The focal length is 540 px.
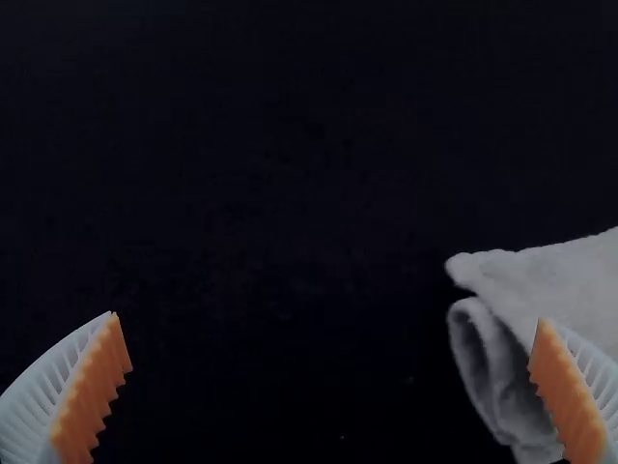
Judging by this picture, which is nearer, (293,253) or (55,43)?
(293,253)

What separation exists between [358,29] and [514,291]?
0.197 metres

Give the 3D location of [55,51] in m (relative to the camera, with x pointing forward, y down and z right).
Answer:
(0.291, -0.128, -0.188)

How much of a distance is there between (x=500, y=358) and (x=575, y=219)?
4.03 inches

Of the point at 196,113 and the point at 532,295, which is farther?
the point at 196,113

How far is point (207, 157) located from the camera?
252 mm

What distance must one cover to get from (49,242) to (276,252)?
110 millimetres

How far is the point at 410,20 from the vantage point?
1.088ft

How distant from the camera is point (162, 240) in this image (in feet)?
0.738

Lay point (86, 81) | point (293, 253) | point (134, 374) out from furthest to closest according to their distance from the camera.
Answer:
point (86, 81), point (293, 253), point (134, 374)

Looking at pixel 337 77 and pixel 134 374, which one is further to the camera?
pixel 337 77

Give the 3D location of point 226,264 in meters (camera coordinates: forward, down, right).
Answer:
(0.222, 0.010, -0.045)

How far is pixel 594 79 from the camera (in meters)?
0.327

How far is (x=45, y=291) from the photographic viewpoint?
20.4 centimetres

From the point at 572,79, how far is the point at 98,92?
30.9 centimetres

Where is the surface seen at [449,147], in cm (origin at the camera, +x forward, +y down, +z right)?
(27.0, -4.9, 6.1)

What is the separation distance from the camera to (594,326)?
0.697 feet

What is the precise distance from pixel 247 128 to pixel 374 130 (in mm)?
65

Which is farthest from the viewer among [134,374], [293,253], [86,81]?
[86,81]

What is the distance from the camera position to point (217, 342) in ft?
0.665

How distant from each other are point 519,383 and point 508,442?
0.024 m

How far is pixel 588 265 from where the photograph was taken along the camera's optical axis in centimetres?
23.5

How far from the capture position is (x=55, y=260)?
213mm
